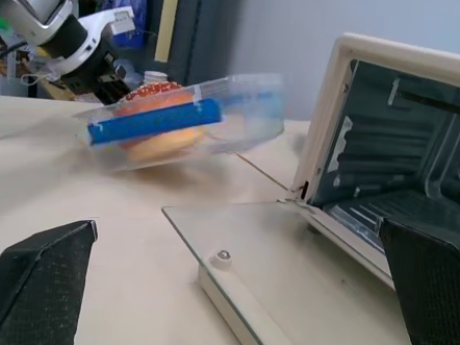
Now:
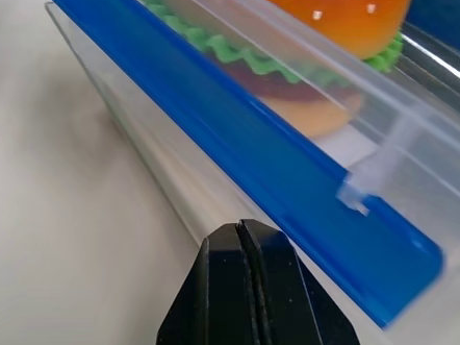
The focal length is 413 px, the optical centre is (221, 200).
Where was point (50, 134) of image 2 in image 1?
[163, 297]
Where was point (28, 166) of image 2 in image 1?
[151, 317]
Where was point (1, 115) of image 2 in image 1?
[129, 280]
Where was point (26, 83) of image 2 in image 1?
[143, 260]
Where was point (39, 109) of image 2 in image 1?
[153, 279]
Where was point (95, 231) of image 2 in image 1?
out of view
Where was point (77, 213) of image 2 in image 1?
out of view
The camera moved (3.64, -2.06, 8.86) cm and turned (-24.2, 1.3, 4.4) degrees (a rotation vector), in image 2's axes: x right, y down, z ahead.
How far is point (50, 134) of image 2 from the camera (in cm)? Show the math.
In image 1: (163, 297)
Lens distortion: small
Without the rotation = (163, 297) rotated by (24.2, -1.3, -4.4) degrees = (155, 125)
Shift in x = 155 - 50 = 105 px
Pixels from centre = 155 - 221 = -66 px
Depth = (focal length · move right - pixels from centre · move ahead) / shift = (413 · 3.64 - (-66) · 8.86) / 105 = (1503.32 - (-584.76)) / 105 = 2088.08 / 105 = 19.9 cm
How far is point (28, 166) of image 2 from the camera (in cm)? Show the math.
In image 1: (151, 317)
Lens distortion: small
Without the rotation = (151, 317) rotated by (24.2, -1.3, -4.4) degrees = (146, 145)
Shift in x = 146 - 28 = 118 px
Pixels from centre = 146 - 221 = -75 px
Depth = (focal length · move right - pixels from centre · move ahead) / shift = (413 · 3.64 - (-75) · 8.86) / 118 = (1503.32 - (-664.5)) / 118 = 2167.82 / 118 = 18.4 cm
